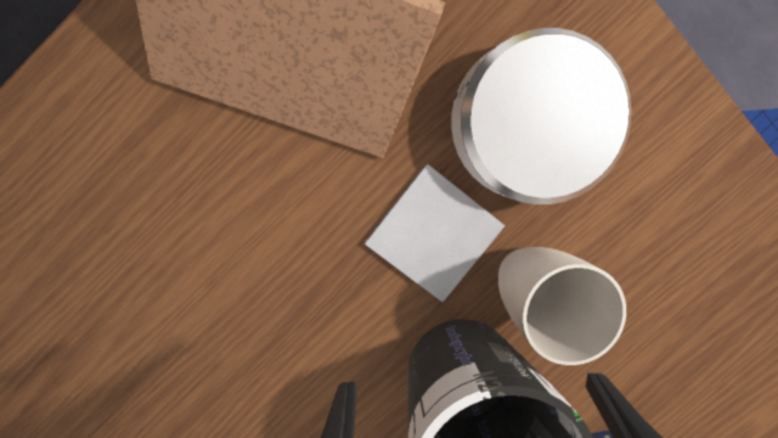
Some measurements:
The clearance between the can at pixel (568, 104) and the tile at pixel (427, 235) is 10 millimetres.
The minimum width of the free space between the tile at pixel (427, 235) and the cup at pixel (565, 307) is 12 millimetres.
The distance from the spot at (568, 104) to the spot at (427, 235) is 98 millimetres.
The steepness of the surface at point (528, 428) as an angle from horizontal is 85°.
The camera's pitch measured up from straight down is 10°.
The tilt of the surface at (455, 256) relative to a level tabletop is 0°.
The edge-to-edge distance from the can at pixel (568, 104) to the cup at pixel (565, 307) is 23 millimetres.
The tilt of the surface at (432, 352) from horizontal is 85°.
